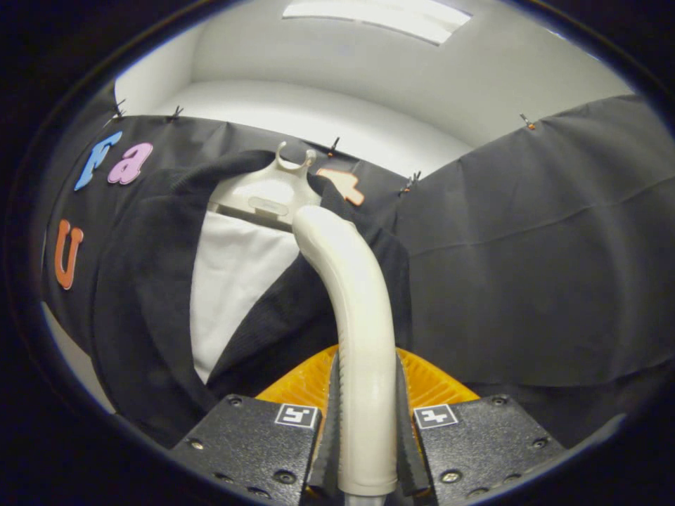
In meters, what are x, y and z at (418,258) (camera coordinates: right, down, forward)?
(0.252, 0.021, 0.682)

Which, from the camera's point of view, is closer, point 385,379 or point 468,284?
point 385,379

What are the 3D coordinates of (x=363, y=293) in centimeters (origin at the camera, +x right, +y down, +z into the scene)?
(1.4, 2.5, 11.8)

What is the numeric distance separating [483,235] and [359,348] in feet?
1.626

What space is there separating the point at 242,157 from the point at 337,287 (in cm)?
25.4

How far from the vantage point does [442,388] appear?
0.244 feet

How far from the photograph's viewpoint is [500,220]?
420mm

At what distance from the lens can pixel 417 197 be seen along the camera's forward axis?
2.703ft

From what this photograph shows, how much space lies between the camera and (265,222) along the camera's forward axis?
239 mm

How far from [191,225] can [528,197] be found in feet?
1.961

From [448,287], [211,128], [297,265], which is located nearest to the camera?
[297,265]

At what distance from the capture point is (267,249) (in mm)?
222

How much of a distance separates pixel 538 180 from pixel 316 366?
1.836 feet

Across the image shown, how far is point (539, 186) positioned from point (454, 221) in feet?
0.926

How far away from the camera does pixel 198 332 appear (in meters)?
0.172

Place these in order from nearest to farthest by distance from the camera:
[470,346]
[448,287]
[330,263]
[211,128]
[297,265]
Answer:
[330,263] < [297,265] < [470,346] < [448,287] < [211,128]

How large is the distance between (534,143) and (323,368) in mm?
664

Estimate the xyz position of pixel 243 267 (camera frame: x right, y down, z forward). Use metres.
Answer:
(-0.093, 0.016, 0.208)

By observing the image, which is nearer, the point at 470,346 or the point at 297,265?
the point at 297,265

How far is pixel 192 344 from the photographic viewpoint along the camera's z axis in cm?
16.4

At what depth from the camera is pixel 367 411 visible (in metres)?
0.078

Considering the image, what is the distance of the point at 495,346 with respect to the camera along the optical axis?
1.074ft

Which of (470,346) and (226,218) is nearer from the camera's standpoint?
(226,218)
